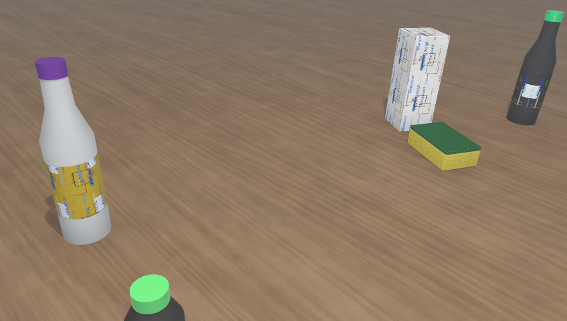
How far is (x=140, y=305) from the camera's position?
0.34m

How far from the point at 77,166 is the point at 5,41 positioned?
1136 mm

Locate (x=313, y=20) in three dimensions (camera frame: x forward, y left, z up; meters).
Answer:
(1.828, -0.125, 0.576)

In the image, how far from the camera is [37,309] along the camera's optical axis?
1.558 ft

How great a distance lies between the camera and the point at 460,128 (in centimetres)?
93.3

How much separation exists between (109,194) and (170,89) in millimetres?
457

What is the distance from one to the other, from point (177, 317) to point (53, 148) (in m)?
0.26

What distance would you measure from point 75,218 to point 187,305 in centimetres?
18.5

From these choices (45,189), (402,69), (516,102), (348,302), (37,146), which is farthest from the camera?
(516,102)

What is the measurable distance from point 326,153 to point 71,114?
17.53 inches

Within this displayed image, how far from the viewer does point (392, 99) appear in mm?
919

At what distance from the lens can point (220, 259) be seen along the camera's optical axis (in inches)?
21.80

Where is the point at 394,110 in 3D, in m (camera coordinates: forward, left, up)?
(0.917, -0.228, 0.103)

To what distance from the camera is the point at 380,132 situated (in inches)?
35.35

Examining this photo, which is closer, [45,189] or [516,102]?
[45,189]

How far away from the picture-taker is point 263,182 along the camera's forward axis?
71.5cm

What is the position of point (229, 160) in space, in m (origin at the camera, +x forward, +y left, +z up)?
(0.776, 0.095, 0.001)

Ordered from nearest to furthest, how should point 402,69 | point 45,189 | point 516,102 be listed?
point 45,189, point 402,69, point 516,102

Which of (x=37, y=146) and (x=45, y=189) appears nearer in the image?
(x=45, y=189)

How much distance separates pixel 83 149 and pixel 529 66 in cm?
85.3

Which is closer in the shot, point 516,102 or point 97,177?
point 97,177

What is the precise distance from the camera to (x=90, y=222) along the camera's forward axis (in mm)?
559

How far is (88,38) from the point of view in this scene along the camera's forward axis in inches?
57.10
